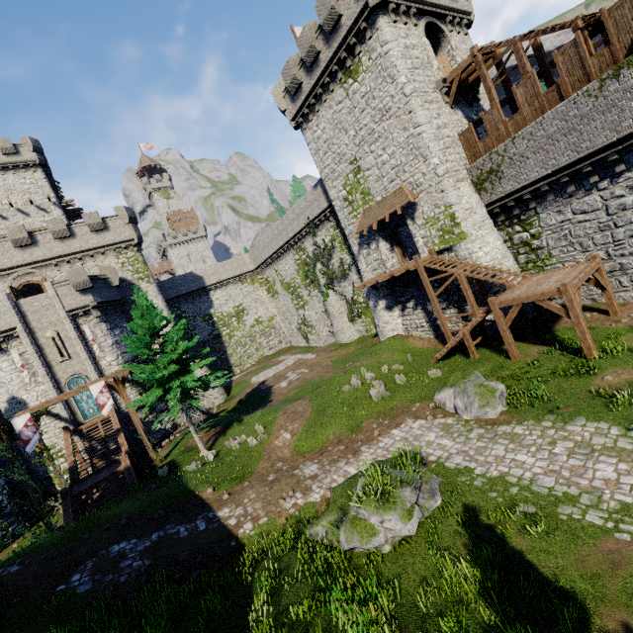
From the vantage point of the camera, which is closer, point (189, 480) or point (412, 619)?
point (412, 619)

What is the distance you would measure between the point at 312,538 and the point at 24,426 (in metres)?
17.5

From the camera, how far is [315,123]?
24.6 metres

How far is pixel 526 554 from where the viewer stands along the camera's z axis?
705cm

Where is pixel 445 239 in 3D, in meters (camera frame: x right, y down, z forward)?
(8.14, -4.83, 19.95)

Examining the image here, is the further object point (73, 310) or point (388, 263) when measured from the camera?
point (73, 310)

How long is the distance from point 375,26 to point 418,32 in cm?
327

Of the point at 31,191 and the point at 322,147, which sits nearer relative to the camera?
the point at 322,147

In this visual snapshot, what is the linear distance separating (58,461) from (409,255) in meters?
33.6

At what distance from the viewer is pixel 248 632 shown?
6.76 metres

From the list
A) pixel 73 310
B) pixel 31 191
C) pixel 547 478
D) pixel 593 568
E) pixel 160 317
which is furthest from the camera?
pixel 31 191

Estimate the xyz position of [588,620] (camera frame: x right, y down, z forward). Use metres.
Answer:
(4.76, 5.31, 5.52)

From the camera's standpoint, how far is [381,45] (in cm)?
1842

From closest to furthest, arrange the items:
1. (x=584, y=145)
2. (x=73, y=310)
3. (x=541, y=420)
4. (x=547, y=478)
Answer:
(x=547, y=478)
(x=541, y=420)
(x=584, y=145)
(x=73, y=310)

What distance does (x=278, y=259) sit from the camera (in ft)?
140

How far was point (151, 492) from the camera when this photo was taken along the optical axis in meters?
15.0

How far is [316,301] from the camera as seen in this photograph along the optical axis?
3966cm

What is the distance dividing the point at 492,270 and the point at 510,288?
7.71 ft

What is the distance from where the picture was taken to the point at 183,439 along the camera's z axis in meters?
23.5

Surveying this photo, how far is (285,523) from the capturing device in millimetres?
11367

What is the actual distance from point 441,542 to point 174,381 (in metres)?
16.1

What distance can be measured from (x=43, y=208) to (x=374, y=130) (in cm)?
4183

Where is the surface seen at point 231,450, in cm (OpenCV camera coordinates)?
(-504, 799, 1888)
